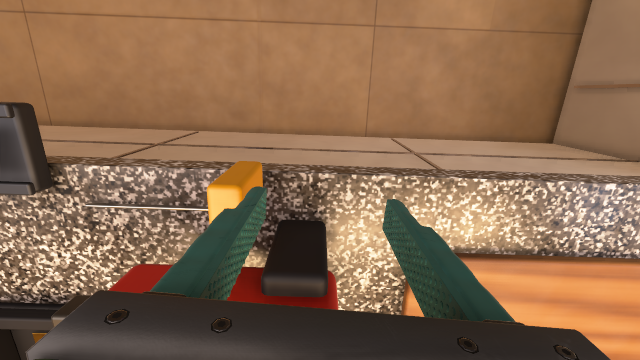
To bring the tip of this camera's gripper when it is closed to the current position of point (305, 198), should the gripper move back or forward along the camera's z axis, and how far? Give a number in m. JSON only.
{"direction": "forward", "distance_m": 0.142}

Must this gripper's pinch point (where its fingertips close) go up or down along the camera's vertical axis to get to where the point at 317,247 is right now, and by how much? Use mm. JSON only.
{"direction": "down", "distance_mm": 48}

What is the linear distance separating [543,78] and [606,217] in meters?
1.08

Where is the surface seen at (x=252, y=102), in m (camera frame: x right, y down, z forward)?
(-0.283, -0.325, 1.184)

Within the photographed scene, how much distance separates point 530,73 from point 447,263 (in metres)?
1.38

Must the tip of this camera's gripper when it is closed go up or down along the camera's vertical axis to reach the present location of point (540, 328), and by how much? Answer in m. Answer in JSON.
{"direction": "down", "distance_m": 0.019}

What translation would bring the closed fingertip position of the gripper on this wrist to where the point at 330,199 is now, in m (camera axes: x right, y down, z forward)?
(0.009, 0.003, 0.142)

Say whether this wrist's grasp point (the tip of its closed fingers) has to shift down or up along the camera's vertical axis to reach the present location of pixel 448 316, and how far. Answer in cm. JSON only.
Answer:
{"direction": "down", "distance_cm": 3.0}

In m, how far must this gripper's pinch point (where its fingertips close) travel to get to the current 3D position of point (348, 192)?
0.14

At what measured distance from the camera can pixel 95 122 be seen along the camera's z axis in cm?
120.9

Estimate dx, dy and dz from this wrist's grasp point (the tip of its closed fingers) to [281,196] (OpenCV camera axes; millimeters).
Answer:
(-52, 0, 141)

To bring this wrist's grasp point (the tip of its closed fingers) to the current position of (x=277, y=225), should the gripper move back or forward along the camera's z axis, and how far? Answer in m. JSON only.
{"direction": "forward", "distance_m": 0.152}

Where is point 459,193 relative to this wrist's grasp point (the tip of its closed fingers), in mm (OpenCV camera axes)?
(167, -4, 140)

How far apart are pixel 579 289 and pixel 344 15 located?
108.7 centimetres

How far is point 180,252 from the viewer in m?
0.37

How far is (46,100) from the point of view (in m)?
1.18

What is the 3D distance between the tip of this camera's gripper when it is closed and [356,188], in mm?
144

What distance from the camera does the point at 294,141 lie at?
3.378 ft

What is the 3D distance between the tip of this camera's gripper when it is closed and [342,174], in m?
0.14

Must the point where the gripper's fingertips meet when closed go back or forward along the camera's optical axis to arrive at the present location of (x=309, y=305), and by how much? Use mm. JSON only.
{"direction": "forward", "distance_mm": 31}
